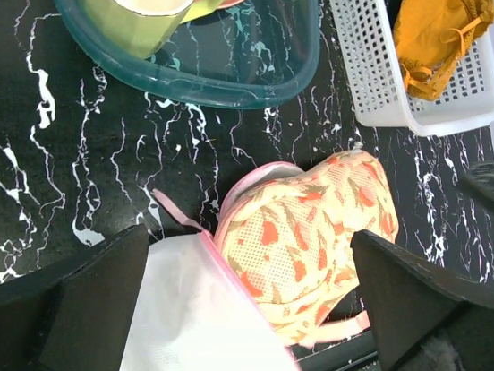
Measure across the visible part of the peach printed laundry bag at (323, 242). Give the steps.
Physical span ~ 18.0 cm
Opposite edges: (269, 165), (355, 287)
Apparent span = sqrt((355 - 269)**2 + (287 - 165)**2) = 149 px
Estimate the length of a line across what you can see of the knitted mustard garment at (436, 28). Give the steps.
Physical span ~ 12.3 cm
Opposite edges: (401, 4), (466, 50)
Apparent span = sqrt((466 - 401)**2 + (50 - 4)**2) = 80 px
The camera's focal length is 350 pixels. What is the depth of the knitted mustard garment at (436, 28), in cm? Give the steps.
Depth = focal length * physical span / apparent span = 350 * 12.3 / 80 = 53.8 cm
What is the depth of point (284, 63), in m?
0.453
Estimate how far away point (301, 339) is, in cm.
37.3
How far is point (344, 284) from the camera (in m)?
0.405
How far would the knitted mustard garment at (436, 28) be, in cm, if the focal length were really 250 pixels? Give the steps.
Depth = focal length * physical span / apparent span = 250 * 12.3 / 80 = 38.4 cm
